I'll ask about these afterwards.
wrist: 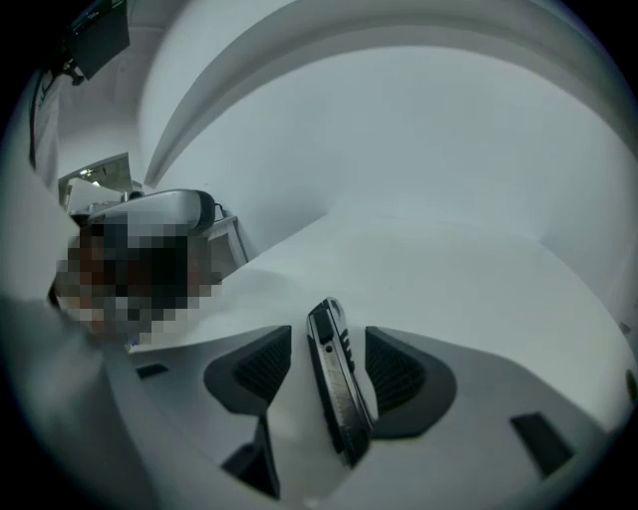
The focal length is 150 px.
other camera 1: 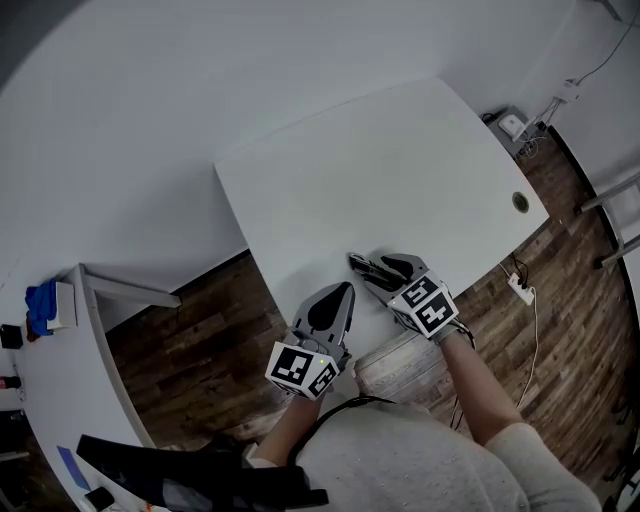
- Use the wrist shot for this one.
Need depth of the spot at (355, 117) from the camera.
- It's 34.6 centimetres away.
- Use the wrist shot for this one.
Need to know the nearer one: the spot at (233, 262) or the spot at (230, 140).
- The spot at (230, 140) is closest.
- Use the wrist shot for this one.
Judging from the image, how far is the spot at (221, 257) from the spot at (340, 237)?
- ~73.4 centimetres
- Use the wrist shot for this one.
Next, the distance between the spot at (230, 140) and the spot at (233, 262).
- I'd say 62.6 centimetres.
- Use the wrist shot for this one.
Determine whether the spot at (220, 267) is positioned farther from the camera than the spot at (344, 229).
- yes
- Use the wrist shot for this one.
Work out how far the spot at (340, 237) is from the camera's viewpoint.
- It's roughly 35.9 centimetres from the lens.
